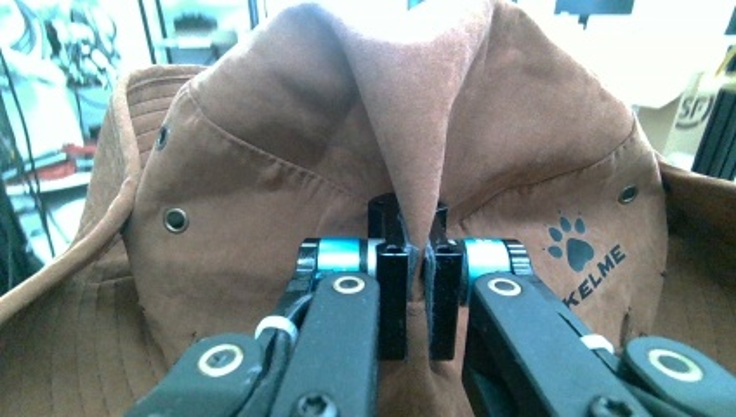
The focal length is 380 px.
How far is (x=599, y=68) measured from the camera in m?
2.54

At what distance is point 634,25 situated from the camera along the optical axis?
291.3 centimetres

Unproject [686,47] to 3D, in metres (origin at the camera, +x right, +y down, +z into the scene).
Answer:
(2.331, -1.162, 2.716)

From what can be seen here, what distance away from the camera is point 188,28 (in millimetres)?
2796

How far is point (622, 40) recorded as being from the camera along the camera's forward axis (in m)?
2.60

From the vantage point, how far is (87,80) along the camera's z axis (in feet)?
7.76

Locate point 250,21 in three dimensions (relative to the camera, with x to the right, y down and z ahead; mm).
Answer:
(-846, -1362, 2741)

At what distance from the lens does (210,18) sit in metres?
2.80

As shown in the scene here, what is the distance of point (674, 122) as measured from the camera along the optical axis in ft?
7.94

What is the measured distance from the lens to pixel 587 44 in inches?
101.03

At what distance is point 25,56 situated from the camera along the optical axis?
2082 mm

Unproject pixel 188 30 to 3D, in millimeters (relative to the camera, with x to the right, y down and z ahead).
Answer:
(-1334, -1328, 2798)
